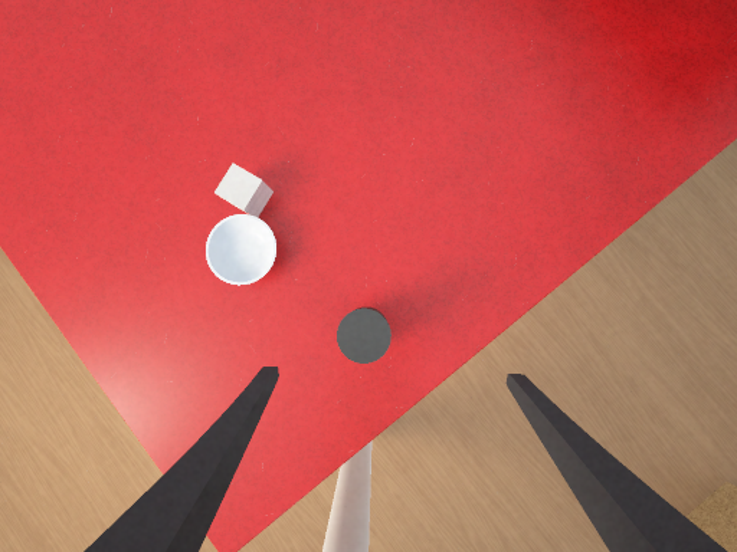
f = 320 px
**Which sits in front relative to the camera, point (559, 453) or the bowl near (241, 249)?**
point (559, 453)

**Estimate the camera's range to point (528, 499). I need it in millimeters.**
1229

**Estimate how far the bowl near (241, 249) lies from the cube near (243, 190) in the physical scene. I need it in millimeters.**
70

